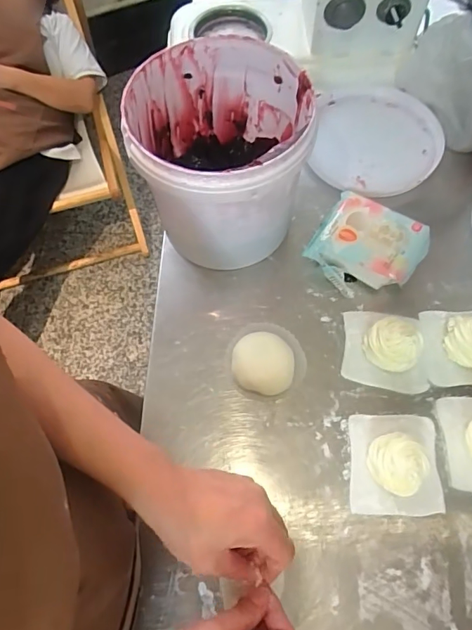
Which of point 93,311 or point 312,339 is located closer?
point 312,339

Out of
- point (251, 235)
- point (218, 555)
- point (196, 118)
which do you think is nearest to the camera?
point (218, 555)

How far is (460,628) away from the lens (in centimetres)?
43.7

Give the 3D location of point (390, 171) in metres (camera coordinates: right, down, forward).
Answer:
(0.230, -0.213, 0.678)

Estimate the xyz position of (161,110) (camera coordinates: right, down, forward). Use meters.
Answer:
(-0.091, -0.249, 0.556)

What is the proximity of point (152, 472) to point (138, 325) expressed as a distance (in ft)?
3.828

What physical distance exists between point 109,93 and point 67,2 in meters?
0.484

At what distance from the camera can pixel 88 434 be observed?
322 mm

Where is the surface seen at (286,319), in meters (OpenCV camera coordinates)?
(0.063, 0.006, 0.572)

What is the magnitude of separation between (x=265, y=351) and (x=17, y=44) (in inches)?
51.12

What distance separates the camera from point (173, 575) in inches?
18.00

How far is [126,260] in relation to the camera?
5.165ft

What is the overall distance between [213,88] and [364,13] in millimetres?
279

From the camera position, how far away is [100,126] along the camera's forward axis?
1.511 meters

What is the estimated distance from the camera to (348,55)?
71.5cm

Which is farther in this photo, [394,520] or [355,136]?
[355,136]

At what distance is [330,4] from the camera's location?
65.0 centimetres

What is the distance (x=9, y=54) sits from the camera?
4.168 ft

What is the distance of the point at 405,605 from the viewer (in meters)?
0.444

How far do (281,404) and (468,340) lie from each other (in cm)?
22.0

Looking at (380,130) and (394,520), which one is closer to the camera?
(394,520)

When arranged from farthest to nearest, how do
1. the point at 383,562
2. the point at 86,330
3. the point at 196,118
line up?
1. the point at 86,330
2. the point at 196,118
3. the point at 383,562

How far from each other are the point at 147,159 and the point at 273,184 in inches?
4.98
